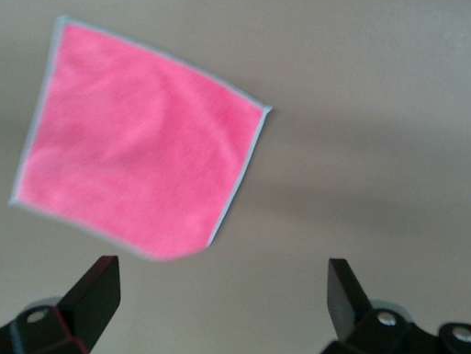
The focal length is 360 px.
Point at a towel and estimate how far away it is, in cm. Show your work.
Pixel: (140, 143)
Edges: (38, 108), (237, 187)
Size in the image = sqrt((237 - 38)^2 + (187 - 108)^2) = 214 px
Actual size: about 24.0 cm
Distance = focal length * actual size / size in the image = 360 * 24.0 / 214 = 40.4 cm
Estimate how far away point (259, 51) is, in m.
0.379
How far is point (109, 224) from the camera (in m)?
0.430
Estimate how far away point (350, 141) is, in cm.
40.7
